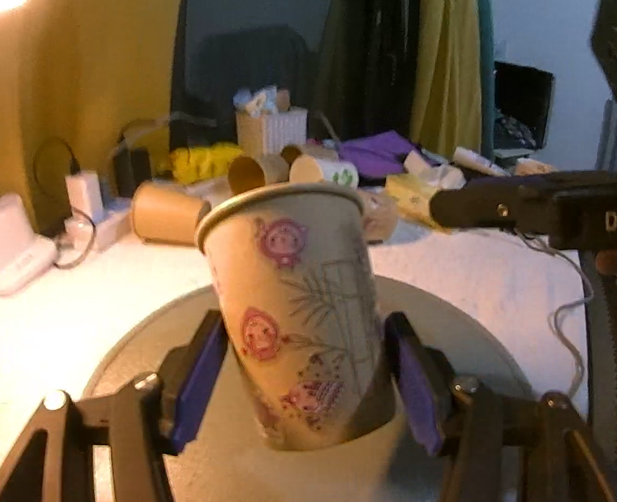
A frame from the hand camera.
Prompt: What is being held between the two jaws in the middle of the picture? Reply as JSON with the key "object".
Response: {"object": "paper cup"}

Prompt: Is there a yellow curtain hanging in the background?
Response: Yes, there is.

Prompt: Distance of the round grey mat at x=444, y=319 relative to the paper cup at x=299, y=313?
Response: ~21.8 cm

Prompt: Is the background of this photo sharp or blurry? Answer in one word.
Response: Blurry

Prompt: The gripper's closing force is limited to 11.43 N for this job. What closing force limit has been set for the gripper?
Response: 11.43 N

